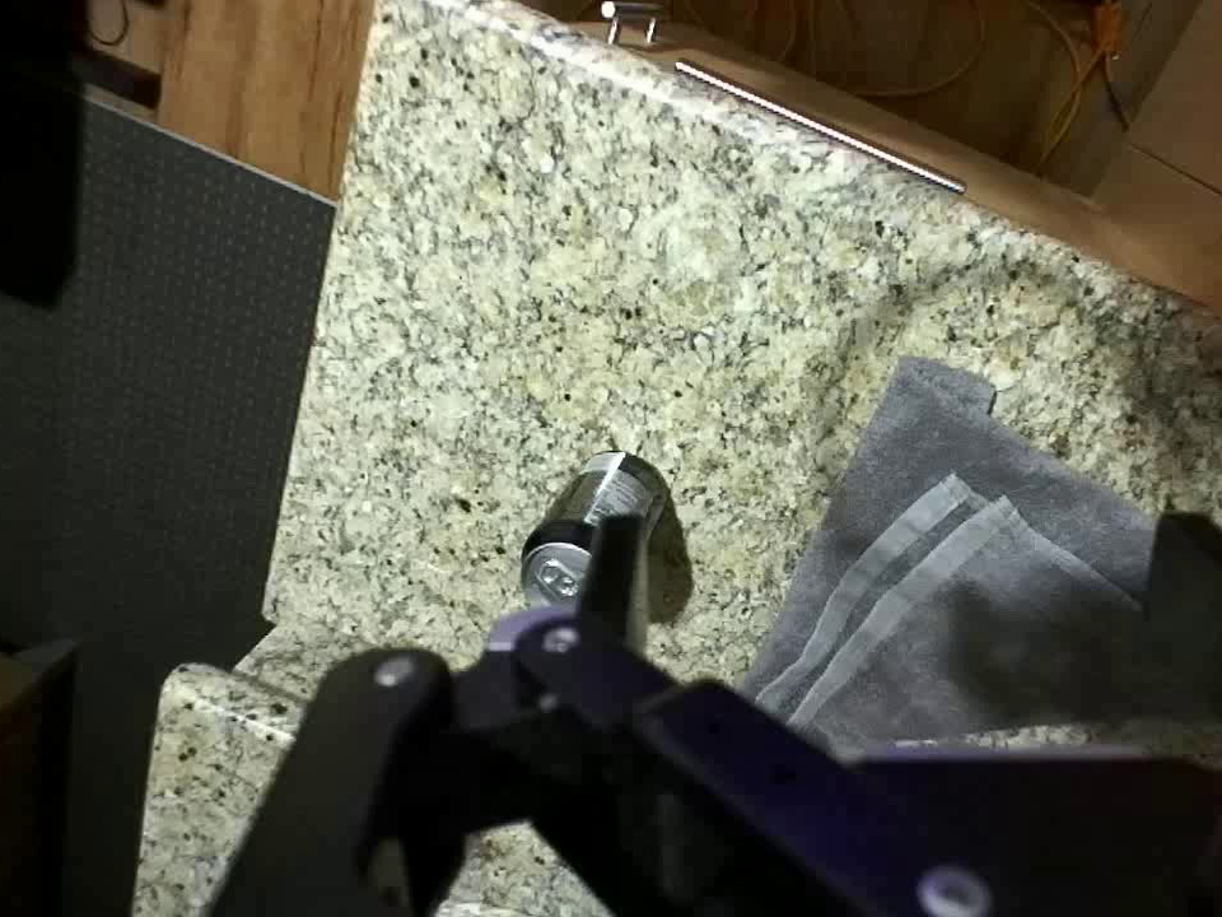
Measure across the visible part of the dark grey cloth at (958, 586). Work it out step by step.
Physical size ~ 27.3 cm
Opposite edges: (825, 519), (1188, 702)
Size in the image = sqrt((1188 - 825)**2 + (702 - 519)**2) = 407 px
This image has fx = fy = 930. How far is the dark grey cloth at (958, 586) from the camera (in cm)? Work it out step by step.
Depth = focal length * physical size / size in the image = 930 * 27.3 / 407 = 62.4 cm
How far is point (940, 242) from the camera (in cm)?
53.6
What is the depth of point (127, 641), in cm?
196.8
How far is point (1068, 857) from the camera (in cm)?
8.3
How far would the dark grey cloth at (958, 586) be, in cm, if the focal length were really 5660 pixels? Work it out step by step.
Depth = focal length * physical size / size in the image = 5660 * 27.3 / 407 = 379.7 cm
